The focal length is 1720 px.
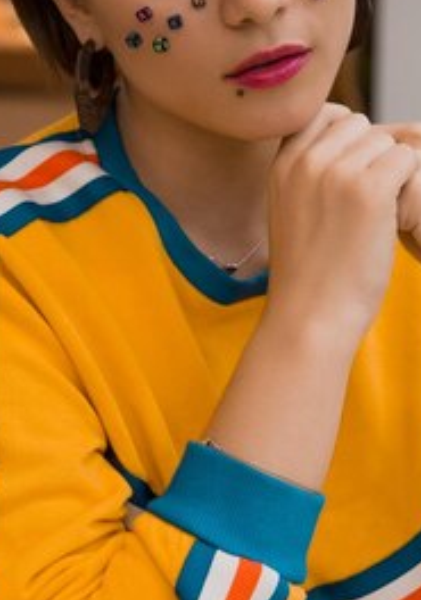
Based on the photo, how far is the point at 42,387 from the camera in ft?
3.28

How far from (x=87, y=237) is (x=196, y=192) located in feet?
0.31

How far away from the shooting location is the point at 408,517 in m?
1.11

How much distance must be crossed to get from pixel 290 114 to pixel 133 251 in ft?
0.45

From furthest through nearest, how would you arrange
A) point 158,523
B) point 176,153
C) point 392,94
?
point 392,94, point 176,153, point 158,523

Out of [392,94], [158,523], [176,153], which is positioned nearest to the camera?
[158,523]

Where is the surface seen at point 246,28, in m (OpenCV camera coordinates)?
(0.02, -0.16, 1.00)

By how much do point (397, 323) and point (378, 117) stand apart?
4.39 m

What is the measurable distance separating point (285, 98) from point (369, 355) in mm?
197

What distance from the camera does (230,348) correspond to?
3.57ft

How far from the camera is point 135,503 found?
41.9 inches

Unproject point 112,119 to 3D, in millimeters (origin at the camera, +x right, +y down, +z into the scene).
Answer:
(-66, -122, 1158)

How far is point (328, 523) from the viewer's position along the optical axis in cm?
110

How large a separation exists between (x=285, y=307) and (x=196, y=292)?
0.13 metres

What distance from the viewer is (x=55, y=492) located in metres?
0.97

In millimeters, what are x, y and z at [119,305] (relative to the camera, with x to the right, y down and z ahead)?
(-56, 3, 1058)

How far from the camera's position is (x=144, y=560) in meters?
0.93

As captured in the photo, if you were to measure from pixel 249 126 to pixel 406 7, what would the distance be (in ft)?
14.6

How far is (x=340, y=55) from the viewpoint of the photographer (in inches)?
41.5

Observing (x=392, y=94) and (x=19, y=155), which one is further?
(x=392, y=94)

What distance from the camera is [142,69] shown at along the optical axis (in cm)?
104

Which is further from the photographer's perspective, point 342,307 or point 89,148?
point 89,148
